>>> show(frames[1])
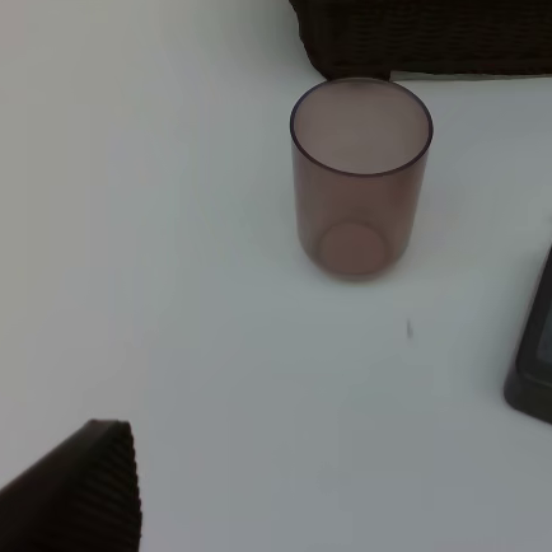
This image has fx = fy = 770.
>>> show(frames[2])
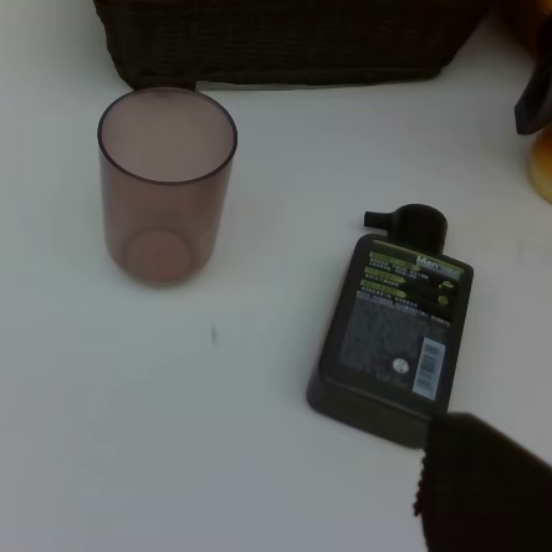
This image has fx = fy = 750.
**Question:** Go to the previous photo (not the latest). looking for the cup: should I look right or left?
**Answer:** right

